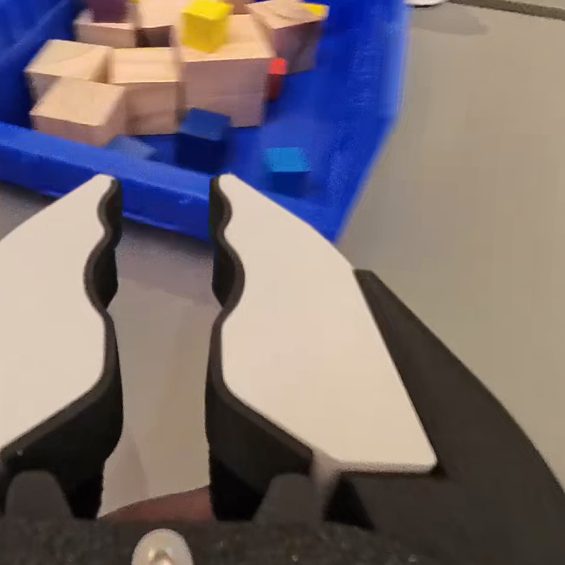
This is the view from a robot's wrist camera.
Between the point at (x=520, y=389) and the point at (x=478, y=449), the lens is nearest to the point at (x=478, y=449).
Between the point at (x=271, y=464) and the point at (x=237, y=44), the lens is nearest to the point at (x=271, y=464).
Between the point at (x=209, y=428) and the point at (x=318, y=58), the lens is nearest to the point at (x=209, y=428).
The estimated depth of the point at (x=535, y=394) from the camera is 24.3 centimetres.
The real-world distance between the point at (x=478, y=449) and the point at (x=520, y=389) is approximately 18.2 centimetres.
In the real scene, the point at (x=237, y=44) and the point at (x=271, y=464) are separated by 26.2 centimetres, point to point.
